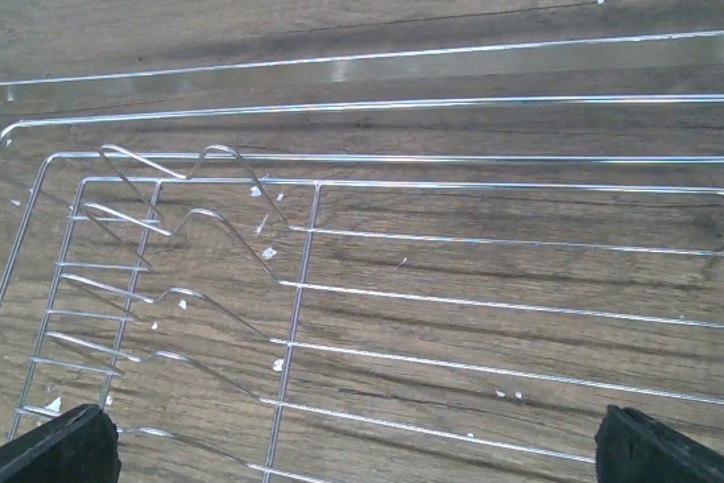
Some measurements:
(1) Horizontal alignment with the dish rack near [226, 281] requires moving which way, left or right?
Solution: left
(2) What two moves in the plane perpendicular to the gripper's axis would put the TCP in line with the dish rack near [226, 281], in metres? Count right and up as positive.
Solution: -0.078, -0.077
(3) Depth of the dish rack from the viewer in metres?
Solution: 0.312
